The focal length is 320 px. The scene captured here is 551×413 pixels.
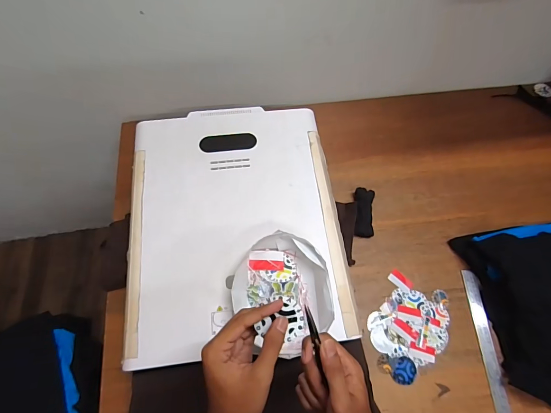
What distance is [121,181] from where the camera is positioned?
846mm

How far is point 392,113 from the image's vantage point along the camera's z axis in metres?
0.99

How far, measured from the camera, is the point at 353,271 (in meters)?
0.78

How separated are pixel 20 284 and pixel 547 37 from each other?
216.5 centimetres

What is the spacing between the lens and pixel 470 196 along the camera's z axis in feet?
2.77

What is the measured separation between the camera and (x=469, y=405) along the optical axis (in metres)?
0.66

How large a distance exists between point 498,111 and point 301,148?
2.304ft

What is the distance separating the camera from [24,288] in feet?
4.78

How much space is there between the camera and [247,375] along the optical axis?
0.33 metres

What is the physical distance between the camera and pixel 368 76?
97.0cm

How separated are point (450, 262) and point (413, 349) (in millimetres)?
235

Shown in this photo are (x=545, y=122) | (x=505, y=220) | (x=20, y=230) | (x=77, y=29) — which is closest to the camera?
(x=505, y=220)

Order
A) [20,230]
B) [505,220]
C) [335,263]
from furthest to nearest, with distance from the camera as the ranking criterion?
[20,230] > [505,220] > [335,263]

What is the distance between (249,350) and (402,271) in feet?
1.67

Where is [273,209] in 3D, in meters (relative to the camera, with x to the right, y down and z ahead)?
(-0.003, 0.006, 0.644)

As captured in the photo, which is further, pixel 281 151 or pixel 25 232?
pixel 25 232

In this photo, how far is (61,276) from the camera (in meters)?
1.55

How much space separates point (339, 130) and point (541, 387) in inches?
28.70

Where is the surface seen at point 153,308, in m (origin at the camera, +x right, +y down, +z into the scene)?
(-0.212, 0.177, 0.563)

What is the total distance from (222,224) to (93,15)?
1.35 meters

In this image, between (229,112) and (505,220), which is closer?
(229,112)

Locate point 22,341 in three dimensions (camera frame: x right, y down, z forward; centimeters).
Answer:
(-71.2, 37.9, 90.6)

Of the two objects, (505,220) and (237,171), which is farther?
(505,220)
